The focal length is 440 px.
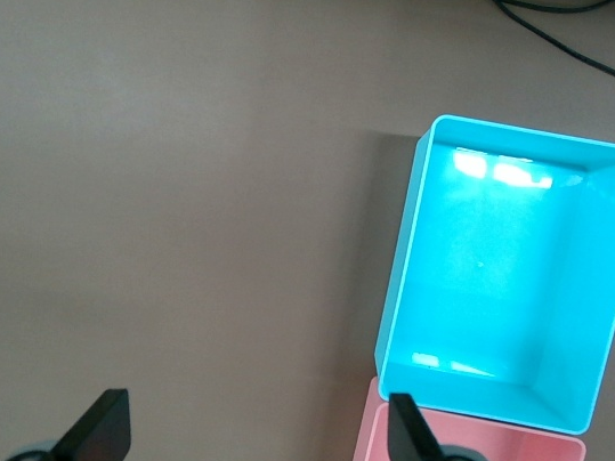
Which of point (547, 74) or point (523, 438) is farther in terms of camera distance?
point (523, 438)

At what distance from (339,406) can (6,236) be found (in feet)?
1.67

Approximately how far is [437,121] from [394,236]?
16.4cm

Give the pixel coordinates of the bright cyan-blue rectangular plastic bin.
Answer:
(414, 252)

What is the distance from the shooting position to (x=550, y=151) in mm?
531

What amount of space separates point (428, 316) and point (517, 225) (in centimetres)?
16.5

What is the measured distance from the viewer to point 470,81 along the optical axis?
0.56m

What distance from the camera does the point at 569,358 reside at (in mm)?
542

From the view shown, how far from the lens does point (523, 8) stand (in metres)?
0.56

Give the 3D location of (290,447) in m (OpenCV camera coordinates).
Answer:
(-0.024, 0.303, 0.604)

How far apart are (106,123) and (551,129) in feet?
1.87

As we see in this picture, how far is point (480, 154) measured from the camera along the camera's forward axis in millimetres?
575

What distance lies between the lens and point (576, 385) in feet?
1.72

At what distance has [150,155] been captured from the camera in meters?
0.57

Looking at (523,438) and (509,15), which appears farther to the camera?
(523,438)

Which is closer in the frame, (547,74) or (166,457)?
(547,74)

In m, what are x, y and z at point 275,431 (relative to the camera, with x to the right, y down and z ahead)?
(-0.045, 0.279, 0.602)

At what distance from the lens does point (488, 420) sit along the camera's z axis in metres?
0.50
